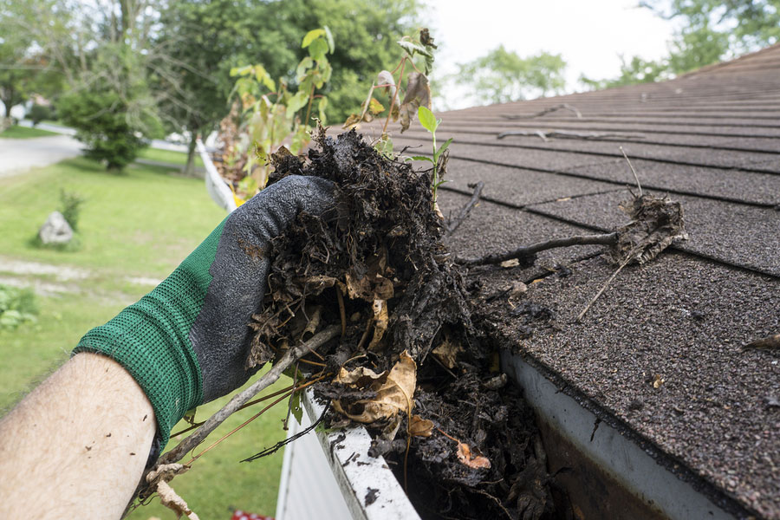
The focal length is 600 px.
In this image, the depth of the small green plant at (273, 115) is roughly 0.817 m.
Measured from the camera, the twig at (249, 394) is 0.359 m away.
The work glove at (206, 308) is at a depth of 0.376 m.
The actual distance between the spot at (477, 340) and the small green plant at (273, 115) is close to 0.539 m.
